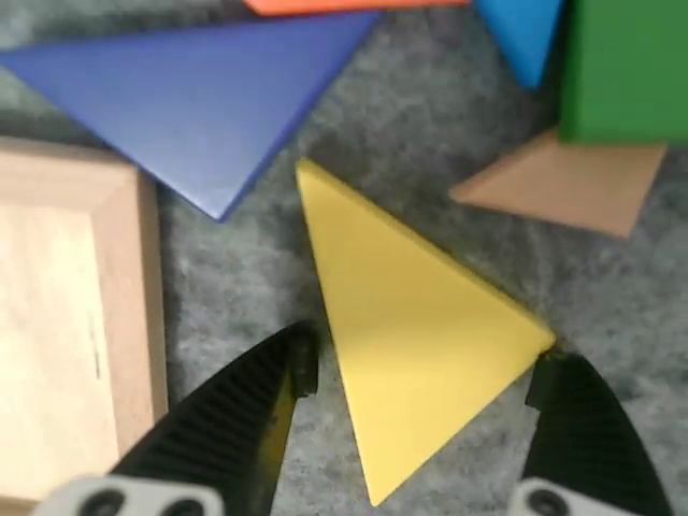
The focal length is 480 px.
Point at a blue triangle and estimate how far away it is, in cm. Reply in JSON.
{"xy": [201, 104], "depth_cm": 8.7}
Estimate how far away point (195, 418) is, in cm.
8.8
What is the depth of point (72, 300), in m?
0.113
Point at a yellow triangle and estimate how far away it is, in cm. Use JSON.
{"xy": [431, 341], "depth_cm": 11.0}
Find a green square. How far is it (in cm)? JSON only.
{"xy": [627, 53], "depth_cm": 7.5}
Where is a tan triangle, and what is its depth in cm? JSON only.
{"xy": [591, 187], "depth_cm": 9.0}
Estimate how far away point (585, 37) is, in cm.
7.5
